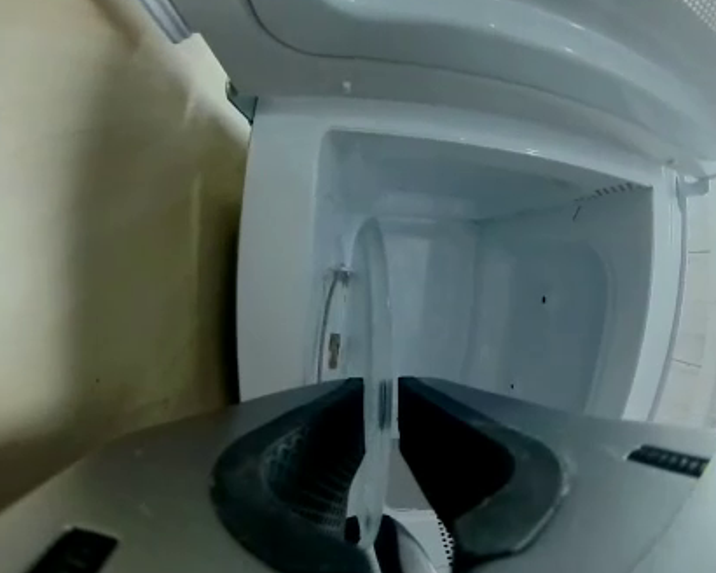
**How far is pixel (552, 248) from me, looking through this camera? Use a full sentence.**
The depth of pixel (552, 248) is 7.8 inches.

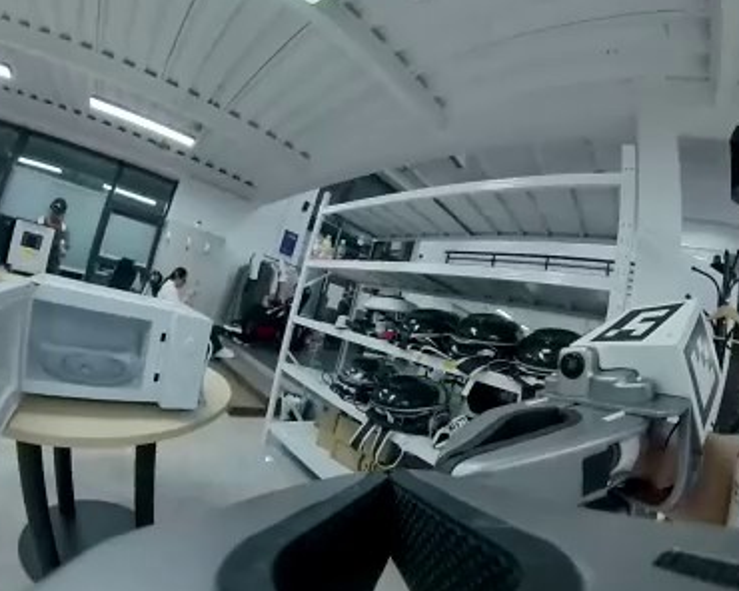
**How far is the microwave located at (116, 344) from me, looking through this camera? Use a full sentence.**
The depth of the microwave located at (116, 344) is 25.3 inches.

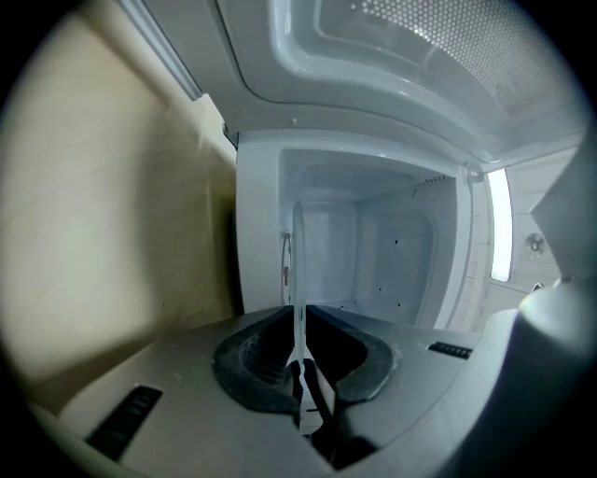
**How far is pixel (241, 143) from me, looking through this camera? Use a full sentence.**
The depth of pixel (241, 143) is 4.1 inches.

